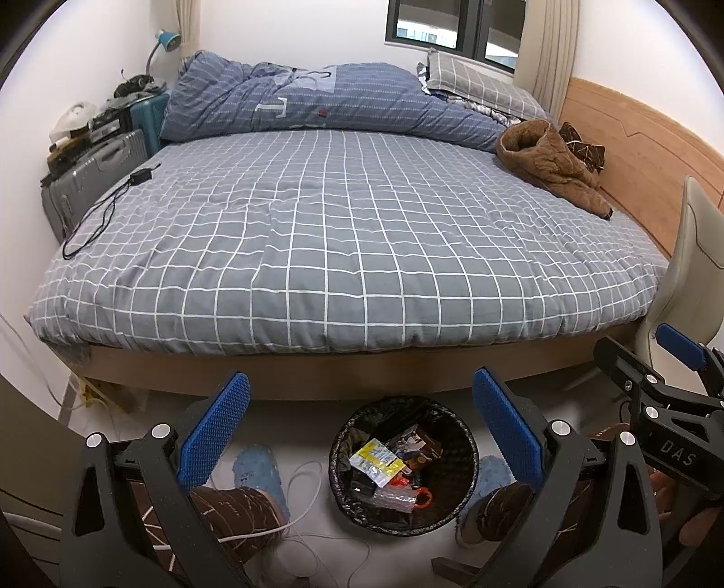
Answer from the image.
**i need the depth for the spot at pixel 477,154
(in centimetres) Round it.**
About 96 cm from the camera.

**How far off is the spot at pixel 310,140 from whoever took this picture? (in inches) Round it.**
Somewhere near 34 in.

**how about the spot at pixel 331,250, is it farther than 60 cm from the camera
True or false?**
false

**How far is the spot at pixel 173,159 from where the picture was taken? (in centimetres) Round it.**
Its depth is about 72 cm.

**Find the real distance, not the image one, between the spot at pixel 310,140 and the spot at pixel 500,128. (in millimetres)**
The distance is about 839 mm.

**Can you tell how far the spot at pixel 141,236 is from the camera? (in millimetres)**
Maybe 379 mm.

